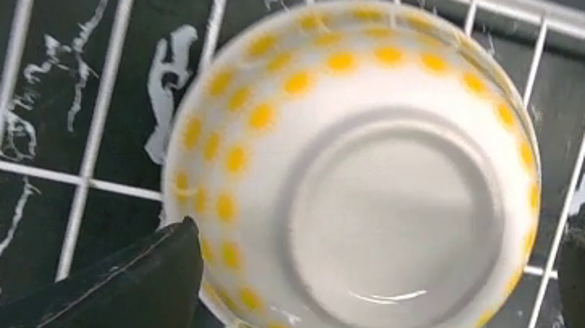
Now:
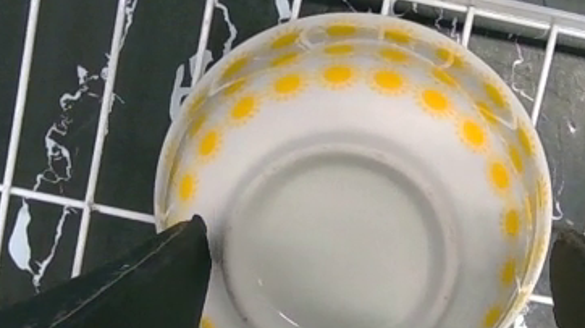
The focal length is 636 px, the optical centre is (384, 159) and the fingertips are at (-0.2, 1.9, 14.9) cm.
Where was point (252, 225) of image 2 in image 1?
[317, 198]
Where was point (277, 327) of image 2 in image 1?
[332, 297]
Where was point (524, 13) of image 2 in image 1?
[512, 4]
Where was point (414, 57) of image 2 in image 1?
[443, 42]
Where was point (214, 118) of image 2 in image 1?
[260, 92]
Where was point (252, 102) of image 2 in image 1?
[306, 77]
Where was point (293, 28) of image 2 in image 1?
[316, 9]
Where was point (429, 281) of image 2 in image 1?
[471, 252]
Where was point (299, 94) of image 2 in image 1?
[355, 71]
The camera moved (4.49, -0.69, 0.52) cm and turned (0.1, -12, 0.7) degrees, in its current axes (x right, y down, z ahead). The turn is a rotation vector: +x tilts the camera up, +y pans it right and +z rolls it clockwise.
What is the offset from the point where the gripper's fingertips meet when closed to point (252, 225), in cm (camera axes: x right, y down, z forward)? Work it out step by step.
In image 1: (317, 198)
Lens distortion: small
Without the rotation = (317, 198) rotated by (-0.1, 12, -0.7) degrees = (451, 199)
Disparity in x = 451 − 252 = 199 px
Pixels from centre = 451 − 384 = 67 px
Depth = (focal length × move right − pixels from centre × move ahead) / disparity = (636 × 4.49 − 67 × 0.52) / 199 = (2855.64 − 34.84) / 199 = 2820.8 / 199 = 14.2 cm
Right of the camera = (x − centre x) × depth / focal length = (252 − 384) × 14.2 / 636 = -2.9 cm
Down from the camera = (y − centre y) × depth / focal length = (225 − 159) × 14.2 / 636 = 1.5 cm
Offset = (right, down, depth) − fingertips = (-2.9, 1.5, 14.2) − (-0.2, 1.9, 14.9) = (-2.7, -0.4, -0.7) cm
Would the fingertips close on that exact spot? maybe
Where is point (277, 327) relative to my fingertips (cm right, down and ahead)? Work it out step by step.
In image 1: (332, 297)
Lens distortion: small
Without the rotation = (332, 297) rotated by (-0.1, 12, -0.7) degrees = (467, 299)
Disparity in x = 467 − 277 = 190 px
Pixels from centre = 467 − 384 = 83 px
Depth = (focal length × move right − pixels from centre × move ahead) / disparity = (636 × 4.49 − 83 × 0.52) / 190 = (2855.64 − 43.16) / 190 = 2812.48 / 190 = 14.8 cm
Right of the camera = (x − centre x) × depth / focal length = (277 − 384) × 14.8 / 636 = -2.5 cm
Down from the camera = (y − centre y) × depth / focal length = (327 − 159) × 14.8 / 636 = 3.9 cm
Offset = (right, down, depth) − fingertips = (-2.5, 3.9, 14.8) − (-0.2, 1.9, 14.9) = (-2.3, 2.0, -0.1) cm
Would the fingertips close on that exact spot? maybe
